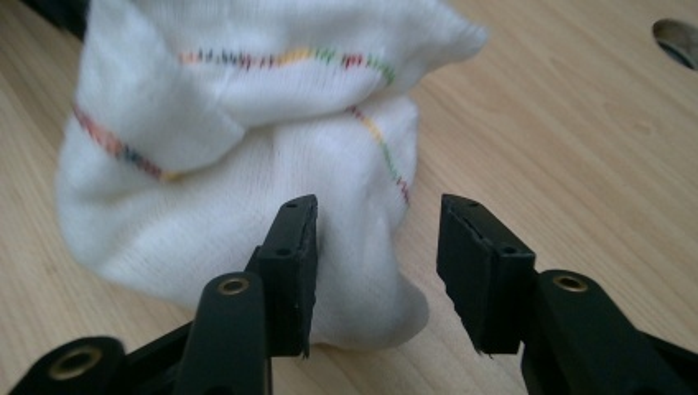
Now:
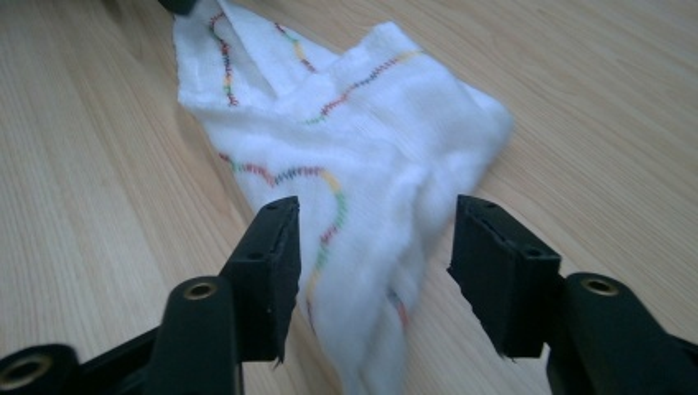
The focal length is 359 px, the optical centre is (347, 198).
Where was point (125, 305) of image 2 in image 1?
out of view
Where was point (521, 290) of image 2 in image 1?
on the gripper
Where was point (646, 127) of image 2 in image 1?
[579, 158]
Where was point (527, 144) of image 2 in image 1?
[431, 193]
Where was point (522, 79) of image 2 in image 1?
[432, 90]
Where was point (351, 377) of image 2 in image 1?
out of view
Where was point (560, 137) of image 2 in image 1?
[475, 180]
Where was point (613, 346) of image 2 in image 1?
on the gripper
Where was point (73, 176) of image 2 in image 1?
out of view
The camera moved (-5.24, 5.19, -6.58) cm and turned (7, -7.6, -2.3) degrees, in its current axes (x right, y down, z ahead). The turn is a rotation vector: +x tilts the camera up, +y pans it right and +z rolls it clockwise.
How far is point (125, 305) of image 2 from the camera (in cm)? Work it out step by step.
Match in image 1: out of view, so can't triangulate
Depth ≈ 15.4 cm
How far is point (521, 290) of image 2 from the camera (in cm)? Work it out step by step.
Match in image 1: it moves with the camera, so can't triangulate
Depth ≈ 6.8 cm
